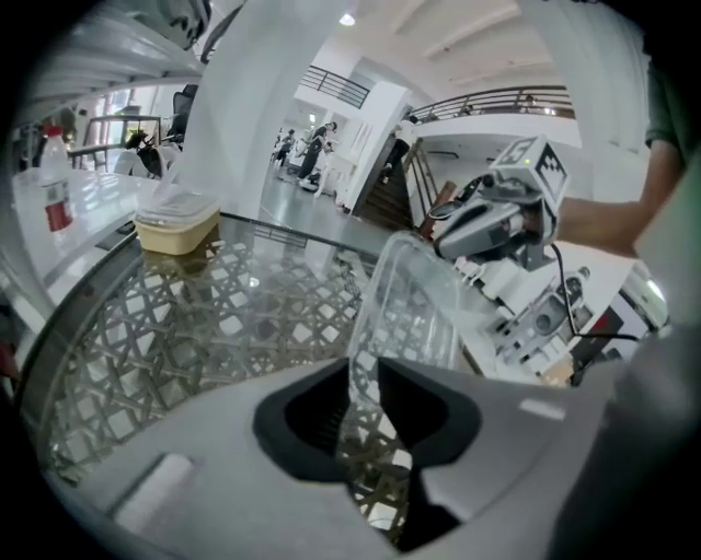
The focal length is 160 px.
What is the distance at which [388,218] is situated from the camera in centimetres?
283.2

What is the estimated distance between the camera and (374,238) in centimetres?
200.8

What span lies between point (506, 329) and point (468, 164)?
3566 millimetres

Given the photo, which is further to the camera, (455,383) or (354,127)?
(354,127)

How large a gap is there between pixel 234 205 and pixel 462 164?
181.69 inches

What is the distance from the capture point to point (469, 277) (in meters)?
2.726

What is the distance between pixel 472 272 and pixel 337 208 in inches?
103.05

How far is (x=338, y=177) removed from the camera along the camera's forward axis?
9.301 ft

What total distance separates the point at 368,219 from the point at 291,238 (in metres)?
2.394

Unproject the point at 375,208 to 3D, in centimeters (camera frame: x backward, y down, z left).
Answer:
(-271.3, -121.1, -32.9)

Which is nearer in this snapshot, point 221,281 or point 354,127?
point 221,281

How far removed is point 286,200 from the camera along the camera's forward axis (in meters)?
1.773

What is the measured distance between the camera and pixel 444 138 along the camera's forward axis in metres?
2.807

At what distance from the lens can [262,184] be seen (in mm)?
536

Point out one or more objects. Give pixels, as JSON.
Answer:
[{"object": "red label", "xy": [59, 213]}, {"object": "thin clear wall", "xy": [422, 302]}]

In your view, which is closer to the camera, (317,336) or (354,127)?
(317,336)

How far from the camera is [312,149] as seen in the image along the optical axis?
296.0cm

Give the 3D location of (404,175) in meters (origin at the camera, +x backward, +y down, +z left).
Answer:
(-3.611, -2.544, -1.198)
